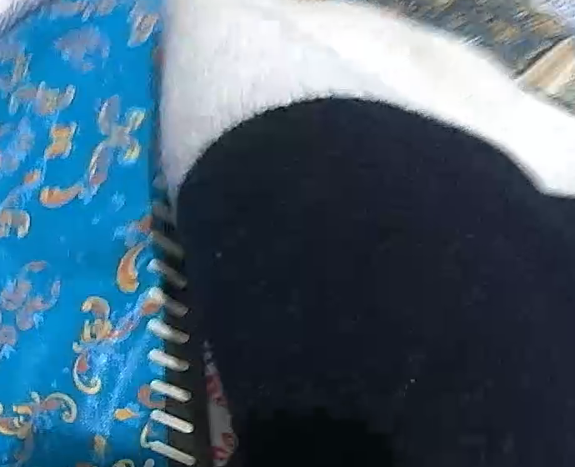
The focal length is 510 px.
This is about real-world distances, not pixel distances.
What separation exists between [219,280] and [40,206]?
0.326 ft

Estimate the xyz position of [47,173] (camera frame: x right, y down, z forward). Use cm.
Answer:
(-9.4, -2.4, 18.1)

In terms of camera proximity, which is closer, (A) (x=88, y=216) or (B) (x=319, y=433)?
(B) (x=319, y=433)

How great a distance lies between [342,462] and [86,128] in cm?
16.1

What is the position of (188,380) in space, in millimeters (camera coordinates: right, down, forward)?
(-33, 45, 158)

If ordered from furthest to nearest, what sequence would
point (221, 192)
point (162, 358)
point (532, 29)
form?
point (532, 29) > point (162, 358) > point (221, 192)

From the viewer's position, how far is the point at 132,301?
166 mm

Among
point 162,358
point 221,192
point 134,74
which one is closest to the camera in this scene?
point 221,192

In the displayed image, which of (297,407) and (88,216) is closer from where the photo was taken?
(297,407)

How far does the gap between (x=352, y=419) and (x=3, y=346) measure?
0.125 meters

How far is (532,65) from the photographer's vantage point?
261 mm

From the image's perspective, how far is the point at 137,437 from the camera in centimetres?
14.6

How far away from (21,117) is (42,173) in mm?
36

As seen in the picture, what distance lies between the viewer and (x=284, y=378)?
0.326ft

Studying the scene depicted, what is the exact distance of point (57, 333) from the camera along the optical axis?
0.157 m

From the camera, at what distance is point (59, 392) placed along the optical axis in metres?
0.148

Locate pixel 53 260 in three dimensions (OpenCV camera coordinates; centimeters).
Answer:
(-8.3, 0.7, 16.7)

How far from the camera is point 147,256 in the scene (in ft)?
0.570

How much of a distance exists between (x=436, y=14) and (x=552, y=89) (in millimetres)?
80

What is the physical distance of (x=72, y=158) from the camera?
0.185 metres

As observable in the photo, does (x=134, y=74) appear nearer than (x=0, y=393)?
No

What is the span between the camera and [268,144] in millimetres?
130

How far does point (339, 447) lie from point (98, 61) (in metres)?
0.191
